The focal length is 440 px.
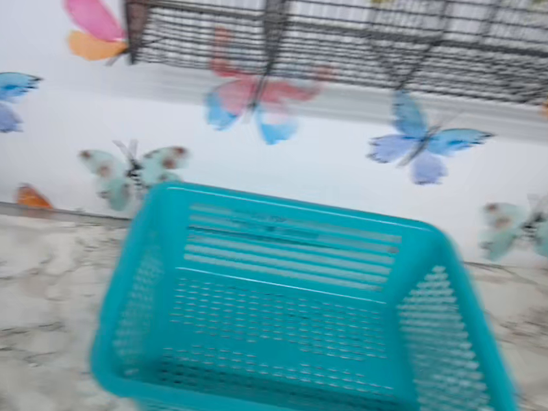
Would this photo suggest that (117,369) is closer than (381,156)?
Yes

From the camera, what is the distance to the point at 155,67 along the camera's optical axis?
1.652 feet

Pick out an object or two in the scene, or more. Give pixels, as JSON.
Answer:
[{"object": "rigid teal plastic basket", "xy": [287, 200]}]

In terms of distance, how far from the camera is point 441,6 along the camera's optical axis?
1.635 feet

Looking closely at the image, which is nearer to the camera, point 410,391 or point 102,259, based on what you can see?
point 410,391

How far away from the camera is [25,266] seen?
1.616ft

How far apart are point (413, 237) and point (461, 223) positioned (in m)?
0.16

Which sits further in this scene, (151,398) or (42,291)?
(42,291)

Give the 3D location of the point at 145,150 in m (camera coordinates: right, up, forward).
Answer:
(-0.170, 0.065, 0.559)

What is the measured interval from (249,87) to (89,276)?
0.29 m

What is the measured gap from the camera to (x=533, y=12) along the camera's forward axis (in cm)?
51.7

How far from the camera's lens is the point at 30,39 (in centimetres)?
46.5

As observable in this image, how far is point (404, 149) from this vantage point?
1.945 feet

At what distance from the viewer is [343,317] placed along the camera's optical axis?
53.8 centimetres

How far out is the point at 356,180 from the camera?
611mm

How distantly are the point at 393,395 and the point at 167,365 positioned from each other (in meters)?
0.24

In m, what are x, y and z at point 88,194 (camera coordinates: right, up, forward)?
(-0.263, 0.014, 0.586)

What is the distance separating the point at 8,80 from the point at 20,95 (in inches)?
0.79
